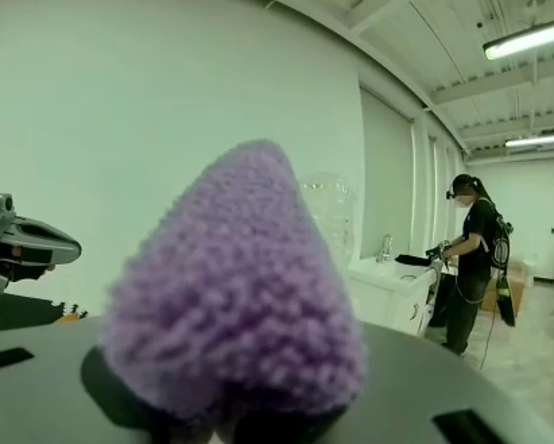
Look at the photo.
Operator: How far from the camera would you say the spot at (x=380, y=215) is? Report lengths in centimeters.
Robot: Approx. 207.5 centimeters.
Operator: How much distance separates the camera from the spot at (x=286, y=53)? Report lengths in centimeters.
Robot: Approx. 114.6 centimeters.
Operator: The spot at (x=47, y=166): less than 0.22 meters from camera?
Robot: Nope.
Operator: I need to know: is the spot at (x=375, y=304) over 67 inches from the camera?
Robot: Nope.
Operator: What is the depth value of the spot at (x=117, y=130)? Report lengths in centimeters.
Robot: Approx. 68.4 centimeters.
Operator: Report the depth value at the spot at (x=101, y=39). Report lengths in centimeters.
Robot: Approx. 53.4 centimeters.
